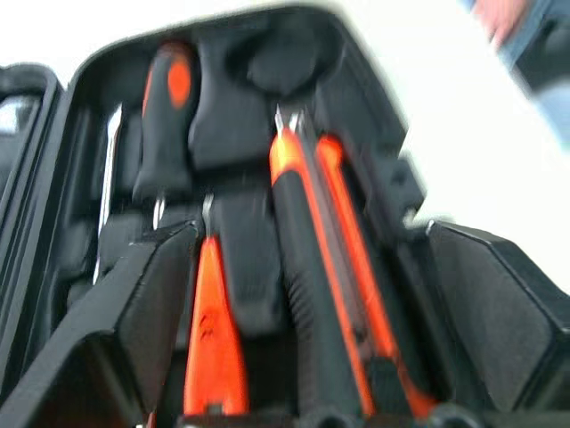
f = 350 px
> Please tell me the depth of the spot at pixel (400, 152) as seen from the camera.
around 0.132 m
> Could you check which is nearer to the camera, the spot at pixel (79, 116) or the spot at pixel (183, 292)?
the spot at pixel (183, 292)
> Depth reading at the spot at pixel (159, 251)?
around 0.075 m
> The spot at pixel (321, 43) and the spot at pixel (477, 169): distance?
around 0.096 m
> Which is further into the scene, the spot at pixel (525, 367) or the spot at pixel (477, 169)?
the spot at pixel (477, 169)
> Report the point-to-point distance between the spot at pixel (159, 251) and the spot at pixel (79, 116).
around 0.134 m
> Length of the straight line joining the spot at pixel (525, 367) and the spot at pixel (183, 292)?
around 0.082 m
